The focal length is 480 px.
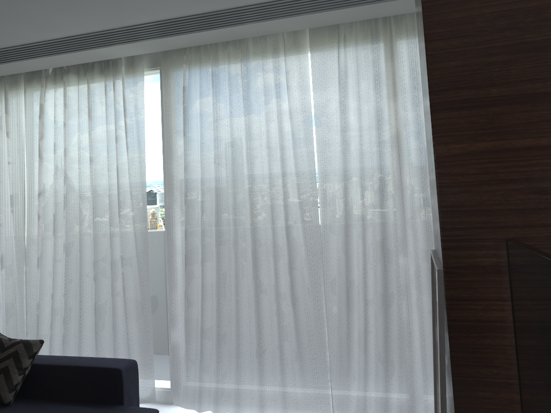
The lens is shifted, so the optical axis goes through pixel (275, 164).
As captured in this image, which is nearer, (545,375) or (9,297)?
(545,375)

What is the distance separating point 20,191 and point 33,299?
2.86 ft

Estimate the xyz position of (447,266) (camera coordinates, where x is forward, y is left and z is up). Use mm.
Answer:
(1303, -471, -282)

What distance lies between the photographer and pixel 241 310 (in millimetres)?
3209

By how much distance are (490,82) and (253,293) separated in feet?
7.60

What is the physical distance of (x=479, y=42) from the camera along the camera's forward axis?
4.32ft

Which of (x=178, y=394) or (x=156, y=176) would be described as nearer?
(x=178, y=394)

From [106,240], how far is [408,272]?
87.8 inches

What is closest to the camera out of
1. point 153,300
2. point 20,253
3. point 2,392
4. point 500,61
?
point 500,61

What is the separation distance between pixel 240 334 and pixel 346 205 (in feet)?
3.71

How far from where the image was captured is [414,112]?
2954 millimetres

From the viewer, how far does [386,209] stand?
2964 mm

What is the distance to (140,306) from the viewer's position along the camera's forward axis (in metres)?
3.50

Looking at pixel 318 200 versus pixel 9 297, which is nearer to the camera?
pixel 318 200

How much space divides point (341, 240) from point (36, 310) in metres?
2.51

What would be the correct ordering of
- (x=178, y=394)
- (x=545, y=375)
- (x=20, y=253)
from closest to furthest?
(x=545, y=375) → (x=178, y=394) → (x=20, y=253)

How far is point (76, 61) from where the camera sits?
3.57 m

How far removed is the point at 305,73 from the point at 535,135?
2.07 meters

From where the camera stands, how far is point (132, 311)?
3.49 meters

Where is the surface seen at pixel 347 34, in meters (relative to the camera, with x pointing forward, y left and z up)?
(3.16, -0.48, 0.86)

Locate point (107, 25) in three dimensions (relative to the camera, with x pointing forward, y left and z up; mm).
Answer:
(2913, 1030, 853)

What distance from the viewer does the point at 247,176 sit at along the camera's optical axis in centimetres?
323

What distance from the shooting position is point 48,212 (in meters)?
3.77
